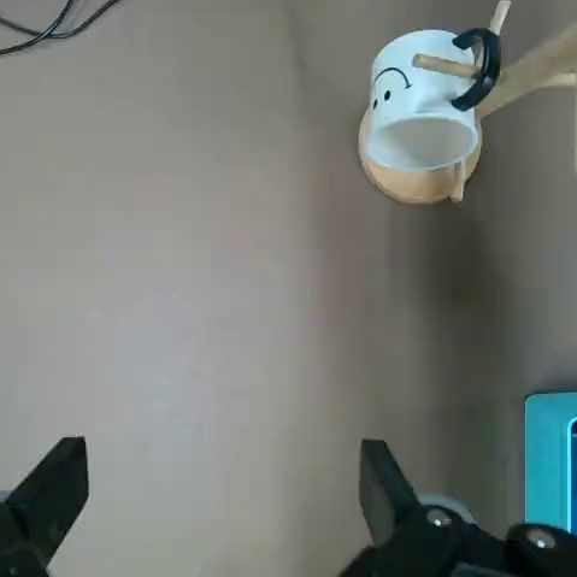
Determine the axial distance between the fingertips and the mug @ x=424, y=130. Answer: That'd be 257 mm.
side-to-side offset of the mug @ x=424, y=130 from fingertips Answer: Just about 149 mm right.
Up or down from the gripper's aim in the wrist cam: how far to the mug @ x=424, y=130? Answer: Estimate: 157 mm up.
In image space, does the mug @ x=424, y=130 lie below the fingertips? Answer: No.
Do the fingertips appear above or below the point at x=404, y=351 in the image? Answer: The fingertips appear below the point at x=404, y=351 in the image.
